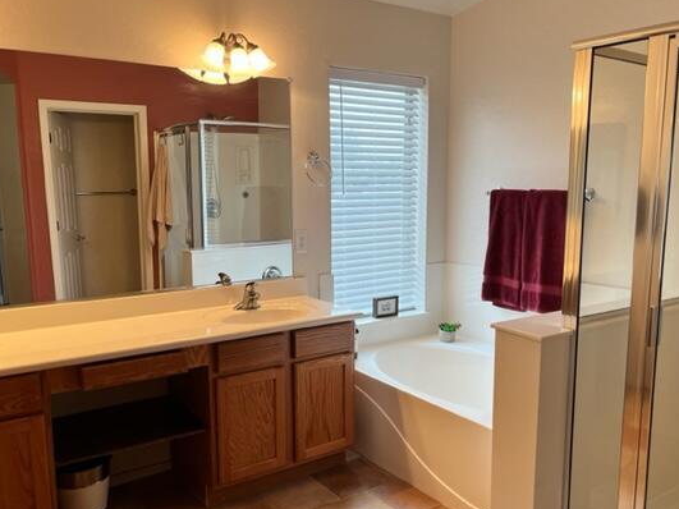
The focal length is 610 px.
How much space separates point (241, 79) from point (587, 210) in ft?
5.76

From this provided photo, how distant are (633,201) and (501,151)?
4.61ft

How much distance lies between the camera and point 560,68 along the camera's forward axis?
3082mm

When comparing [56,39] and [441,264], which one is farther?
[441,264]

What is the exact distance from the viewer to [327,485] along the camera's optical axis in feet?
9.23

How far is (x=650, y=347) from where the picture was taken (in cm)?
195

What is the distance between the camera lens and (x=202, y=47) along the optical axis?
2883 millimetres

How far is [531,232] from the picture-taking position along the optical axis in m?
3.16

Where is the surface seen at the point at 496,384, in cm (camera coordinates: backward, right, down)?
(-212, 56, 46)

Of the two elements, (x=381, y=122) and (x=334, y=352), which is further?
(x=381, y=122)

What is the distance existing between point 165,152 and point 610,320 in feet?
6.57

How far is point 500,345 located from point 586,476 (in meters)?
0.57

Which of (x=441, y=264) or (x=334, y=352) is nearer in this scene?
(x=334, y=352)

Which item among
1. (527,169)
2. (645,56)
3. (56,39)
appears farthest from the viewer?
(527,169)

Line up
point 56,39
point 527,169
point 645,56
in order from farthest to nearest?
point 527,169, point 56,39, point 645,56

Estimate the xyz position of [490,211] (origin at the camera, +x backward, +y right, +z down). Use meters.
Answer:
(-3.36, 0.84, -0.24)

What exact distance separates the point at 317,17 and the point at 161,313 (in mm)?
1704

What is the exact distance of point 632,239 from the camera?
2050 millimetres

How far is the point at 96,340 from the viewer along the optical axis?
2380mm

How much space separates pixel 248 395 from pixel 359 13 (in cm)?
210

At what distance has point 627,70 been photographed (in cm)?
204

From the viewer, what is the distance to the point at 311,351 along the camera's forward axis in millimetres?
2766

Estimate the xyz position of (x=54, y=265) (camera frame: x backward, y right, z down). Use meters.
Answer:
(-2.58, -1.19, 0.05)
